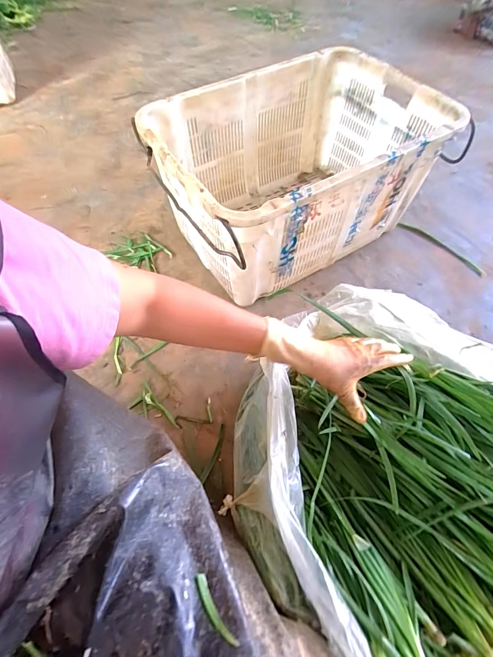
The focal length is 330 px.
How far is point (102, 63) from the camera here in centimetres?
120.2

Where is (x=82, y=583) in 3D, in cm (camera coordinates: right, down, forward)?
(-15.4, 24.0, 31.2)

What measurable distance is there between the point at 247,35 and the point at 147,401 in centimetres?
125.0

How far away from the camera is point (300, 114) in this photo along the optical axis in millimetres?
900

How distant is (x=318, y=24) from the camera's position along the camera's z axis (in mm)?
1292

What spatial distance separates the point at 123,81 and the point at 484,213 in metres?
1.229

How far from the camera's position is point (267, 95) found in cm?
78.4

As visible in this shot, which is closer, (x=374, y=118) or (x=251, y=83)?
(x=251, y=83)

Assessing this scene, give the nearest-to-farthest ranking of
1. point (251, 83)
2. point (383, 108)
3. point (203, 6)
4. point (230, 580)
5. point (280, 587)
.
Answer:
point (230, 580)
point (280, 587)
point (251, 83)
point (383, 108)
point (203, 6)

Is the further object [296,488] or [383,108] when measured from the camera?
[383,108]

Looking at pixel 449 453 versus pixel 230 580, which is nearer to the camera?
pixel 230 580

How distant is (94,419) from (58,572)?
146 millimetres

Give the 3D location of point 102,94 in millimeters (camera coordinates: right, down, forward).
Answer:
(-494, -804, 1143)

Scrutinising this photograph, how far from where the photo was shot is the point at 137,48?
109.9 centimetres

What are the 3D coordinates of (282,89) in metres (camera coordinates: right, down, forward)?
(0.087, -0.575, 0.798)

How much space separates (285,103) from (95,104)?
749 mm

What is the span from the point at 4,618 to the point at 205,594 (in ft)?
0.545

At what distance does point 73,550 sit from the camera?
304 millimetres

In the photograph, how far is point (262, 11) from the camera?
1177 millimetres

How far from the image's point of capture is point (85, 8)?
1.067m

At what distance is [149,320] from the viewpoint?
1.246 ft

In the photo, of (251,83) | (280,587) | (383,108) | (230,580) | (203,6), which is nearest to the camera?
(230,580)

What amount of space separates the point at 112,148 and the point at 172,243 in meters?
0.405
